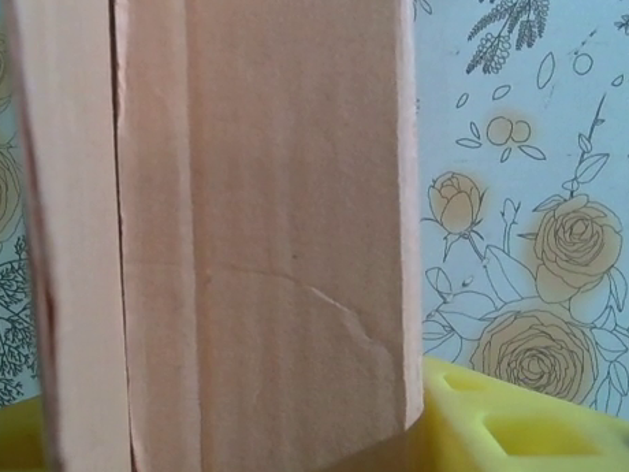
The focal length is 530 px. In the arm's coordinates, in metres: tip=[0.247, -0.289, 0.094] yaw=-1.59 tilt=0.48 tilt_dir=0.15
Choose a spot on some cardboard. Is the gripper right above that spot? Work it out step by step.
Cardboard: pixel (268, 96)
Spot straight below the gripper: (281, 387)
Error right in the picture ~ 0.002 m
Error up in the picture ~ 0.045 m
Picture right, in the arm's axes = (cos(yaw), sin(yaw)) = (cos(-1.59), sin(-1.59)) = (-0.019, -1.000)
Picture up, in the arm's axes = (-sin(yaw), cos(yaw)) = (1.000, -0.019)
Move = error right * picture right + error up * picture up = 0.002 * (-0.019, -1.000) + 0.045 * (1.000, -0.019) = (0.045, -0.003) m
Goal = tip + move = (0.247, -0.289) + (0.045, -0.003) = (0.292, -0.292) m
Length of the move = sqrt(0.045**2 + (-0.003)**2) = 0.045 m
Lined up (within 0.02 m)? 0.045 >= 0.02, so no
